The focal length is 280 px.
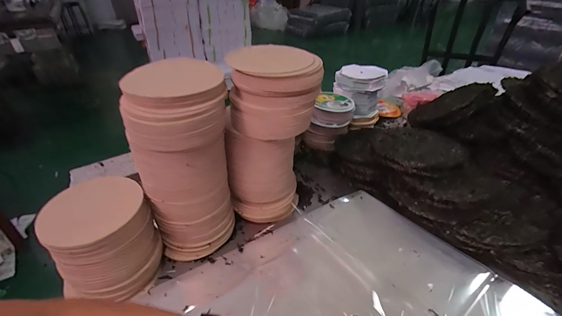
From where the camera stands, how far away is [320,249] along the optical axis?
1.833ft

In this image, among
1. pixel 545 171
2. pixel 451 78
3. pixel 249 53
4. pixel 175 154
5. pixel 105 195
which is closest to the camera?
pixel 175 154

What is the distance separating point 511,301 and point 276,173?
0.467 m

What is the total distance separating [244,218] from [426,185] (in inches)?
15.71

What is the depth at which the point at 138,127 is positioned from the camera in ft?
1.337

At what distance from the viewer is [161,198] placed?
0.497 meters

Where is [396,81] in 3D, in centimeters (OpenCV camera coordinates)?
(72.6, -48.0, 177.3)

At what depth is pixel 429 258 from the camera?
0.556m

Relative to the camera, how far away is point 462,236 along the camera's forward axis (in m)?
0.555

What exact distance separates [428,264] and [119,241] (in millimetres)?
554

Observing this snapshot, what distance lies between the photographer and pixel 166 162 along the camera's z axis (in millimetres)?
446

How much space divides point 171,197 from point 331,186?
16.74 inches

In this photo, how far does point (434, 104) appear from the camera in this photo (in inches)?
36.71

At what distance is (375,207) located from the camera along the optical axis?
25.78 inches

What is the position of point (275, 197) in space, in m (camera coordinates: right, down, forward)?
(-0.011, 0.087, 0.620)

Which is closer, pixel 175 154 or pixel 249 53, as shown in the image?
pixel 175 154

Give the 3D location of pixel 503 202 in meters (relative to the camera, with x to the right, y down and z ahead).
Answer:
(0.467, 0.094, 0.594)

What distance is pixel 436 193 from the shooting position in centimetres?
57.0

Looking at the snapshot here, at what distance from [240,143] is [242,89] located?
10.0 centimetres

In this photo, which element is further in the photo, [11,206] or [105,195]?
[11,206]

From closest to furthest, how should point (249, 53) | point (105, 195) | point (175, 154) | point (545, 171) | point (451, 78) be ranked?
1. point (175, 154)
2. point (105, 195)
3. point (249, 53)
4. point (545, 171)
5. point (451, 78)

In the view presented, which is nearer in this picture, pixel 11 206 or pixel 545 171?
pixel 545 171
